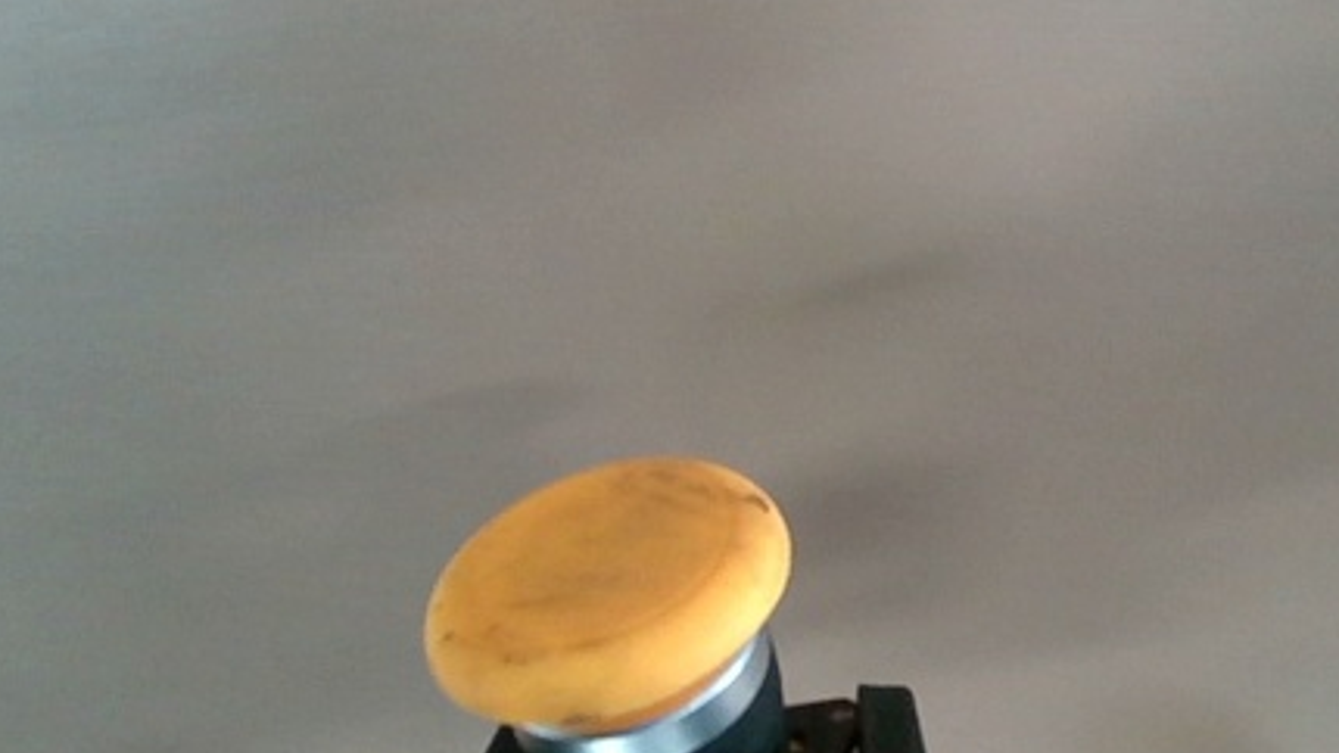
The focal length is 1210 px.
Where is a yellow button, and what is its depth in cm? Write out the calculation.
Position in the image: (586, 614)
Endpoints: (439, 682), (776, 514)
Span in pixels = sqrt((776 - 439)**2 + (682 - 514)**2) = 377 px
Actual span ~ 3.7 cm
Distance from the camera = focal length * actual span / span in pixels = 1210 * 3.7 / 377 = 11.9 cm
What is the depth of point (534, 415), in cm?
19.0
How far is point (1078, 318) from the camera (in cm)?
18.6
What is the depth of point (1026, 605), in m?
0.207
